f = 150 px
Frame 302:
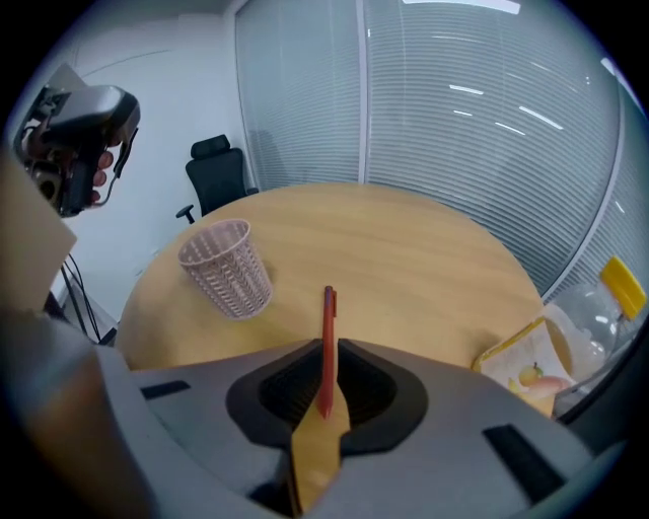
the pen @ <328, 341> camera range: 6.0 in
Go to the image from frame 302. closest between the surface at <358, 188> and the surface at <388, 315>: the surface at <388, 315>
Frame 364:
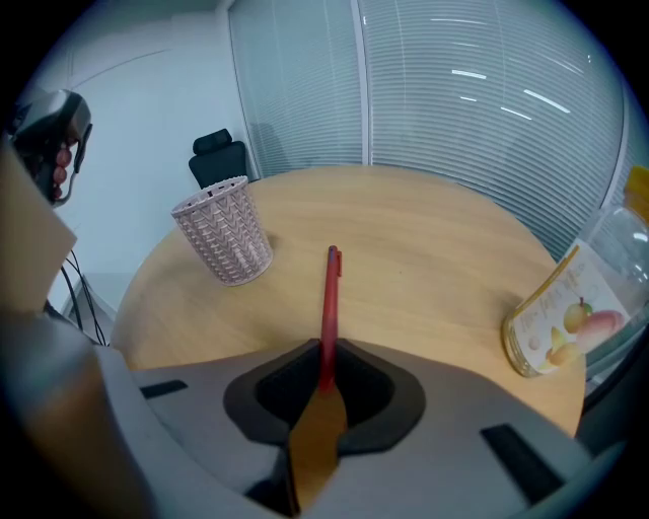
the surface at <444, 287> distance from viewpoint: 5.4 in
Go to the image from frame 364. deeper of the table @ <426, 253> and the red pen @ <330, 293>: the table
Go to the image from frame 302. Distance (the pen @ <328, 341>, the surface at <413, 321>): 4.3 in
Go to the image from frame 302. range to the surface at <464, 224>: 14.6 in
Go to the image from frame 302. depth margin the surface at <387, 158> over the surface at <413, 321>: 16.4 in
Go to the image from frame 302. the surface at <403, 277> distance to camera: 8.8 in
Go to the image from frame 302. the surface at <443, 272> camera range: 8.9 in
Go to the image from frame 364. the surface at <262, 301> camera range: 5.8 in
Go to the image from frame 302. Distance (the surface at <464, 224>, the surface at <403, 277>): 14.5 in
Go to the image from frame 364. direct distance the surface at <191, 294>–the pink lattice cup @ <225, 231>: 4.5 in
